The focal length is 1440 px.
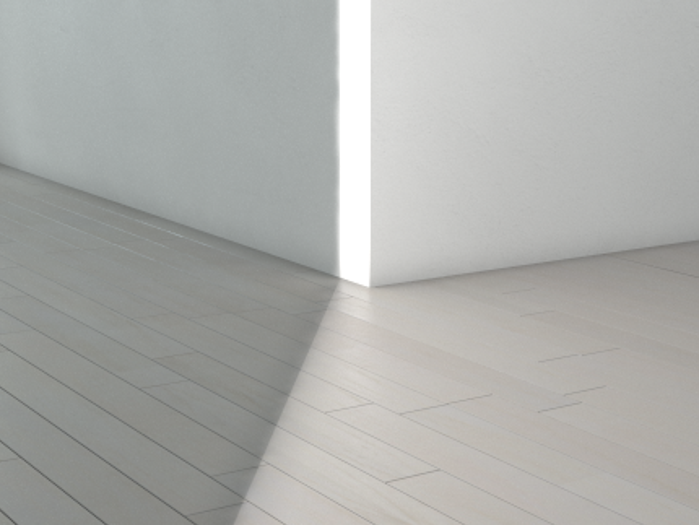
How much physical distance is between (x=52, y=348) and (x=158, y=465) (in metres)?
0.95

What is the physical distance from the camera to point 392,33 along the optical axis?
13.9ft

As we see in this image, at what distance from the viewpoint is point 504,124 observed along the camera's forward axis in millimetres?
4515

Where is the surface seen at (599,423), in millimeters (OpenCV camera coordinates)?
(533, 344, 3058)

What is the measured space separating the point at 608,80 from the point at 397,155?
856mm

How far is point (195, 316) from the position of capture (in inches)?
157

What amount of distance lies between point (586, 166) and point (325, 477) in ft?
7.46

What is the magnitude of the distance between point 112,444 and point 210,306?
1.20m

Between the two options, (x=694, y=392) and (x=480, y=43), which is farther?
(x=480, y=43)

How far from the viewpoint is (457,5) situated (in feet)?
14.2

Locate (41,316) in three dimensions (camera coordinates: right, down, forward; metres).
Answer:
(-0.85, 0.15, 3.99)

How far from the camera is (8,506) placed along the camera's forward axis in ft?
8.52

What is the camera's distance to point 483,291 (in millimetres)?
4286

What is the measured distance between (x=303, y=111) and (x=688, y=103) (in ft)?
4.47

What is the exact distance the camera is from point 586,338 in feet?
12.3

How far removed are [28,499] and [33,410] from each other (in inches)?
21.7

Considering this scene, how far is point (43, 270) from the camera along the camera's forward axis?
4.58m

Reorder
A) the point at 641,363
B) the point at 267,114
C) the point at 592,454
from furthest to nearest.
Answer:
1. the point at 267,114
2. the point at 641,363
3. the point at 592,454

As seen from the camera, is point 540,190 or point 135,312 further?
point 540,190

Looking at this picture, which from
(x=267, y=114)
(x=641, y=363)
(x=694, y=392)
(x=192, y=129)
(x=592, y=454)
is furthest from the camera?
(x=192, y=129)

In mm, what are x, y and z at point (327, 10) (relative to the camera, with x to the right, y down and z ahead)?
(-66, -758, 4368)

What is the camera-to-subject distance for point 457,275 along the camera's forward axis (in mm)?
4507
